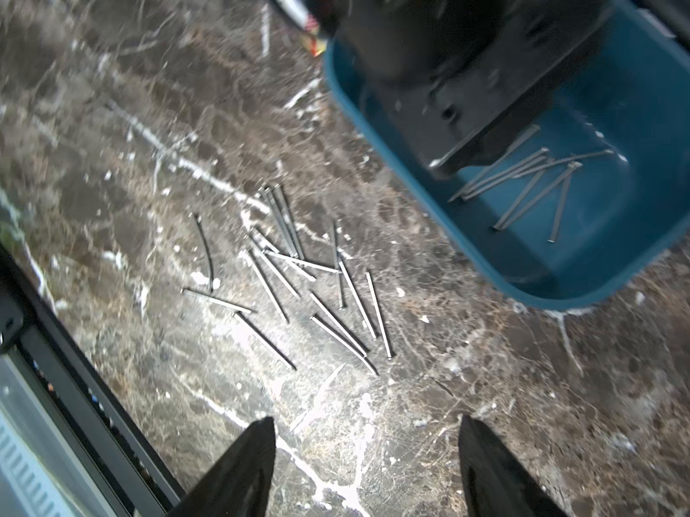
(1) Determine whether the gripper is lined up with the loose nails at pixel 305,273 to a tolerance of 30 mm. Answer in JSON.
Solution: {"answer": false}
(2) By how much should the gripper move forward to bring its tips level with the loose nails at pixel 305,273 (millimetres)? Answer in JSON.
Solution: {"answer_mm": 163}
